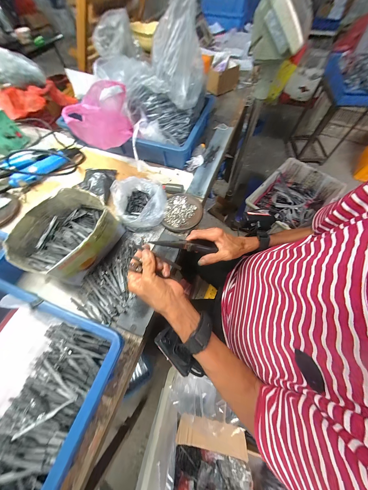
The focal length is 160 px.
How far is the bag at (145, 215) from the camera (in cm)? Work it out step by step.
Edges: (112, 201), (167, 201)
Actual span across the view ≈ 13.4 cm
Span in pixels = 167 − 112 = 55 px
Distance = focal length × actual span ÷ span in pixels = 160 × 13.4 ÷ 55 = 39.0 cm
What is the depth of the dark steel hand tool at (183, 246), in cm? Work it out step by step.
Edges: (148, 243), (216, 247)
Actual span across the view ≈ 12.4 cm
Span in pixels = √((216 − 148)² + (247 − 243)²) = 68 px
Distance = focal length × actual span ÷ span in pixels = 160 × 12.4 ÷ 68 = 29.2 cm
